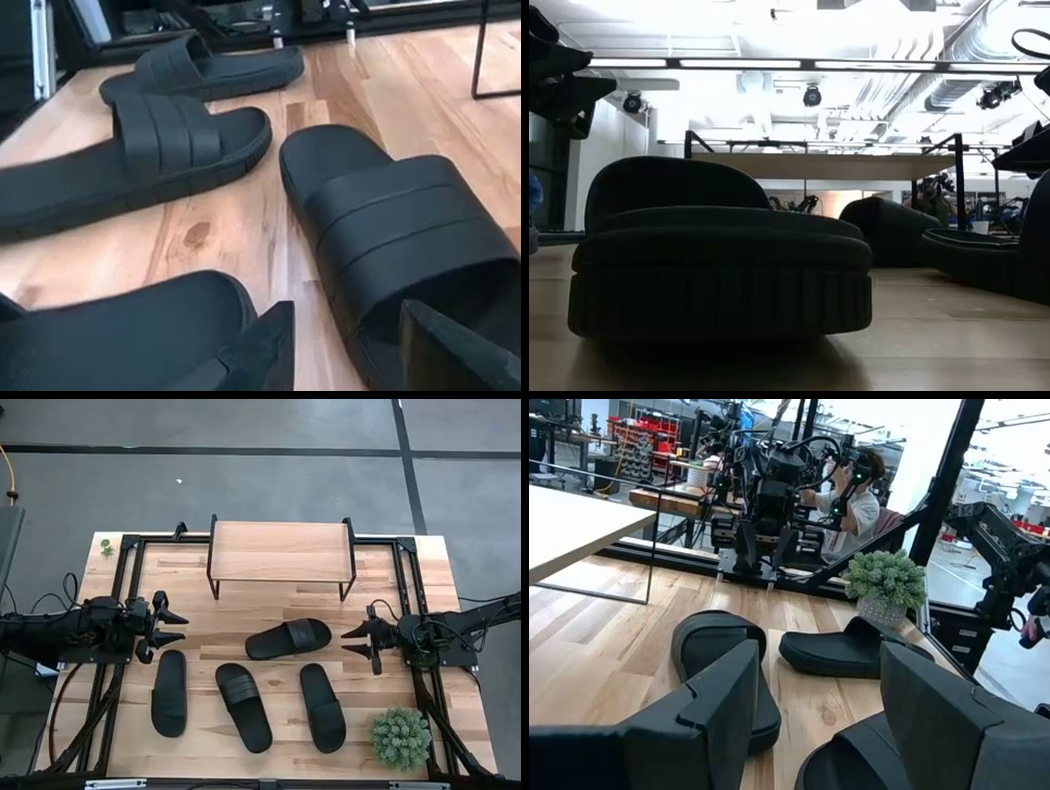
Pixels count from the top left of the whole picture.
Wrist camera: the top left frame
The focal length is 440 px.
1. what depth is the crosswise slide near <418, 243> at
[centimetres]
20
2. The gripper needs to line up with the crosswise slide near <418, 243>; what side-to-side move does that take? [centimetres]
4 to the right
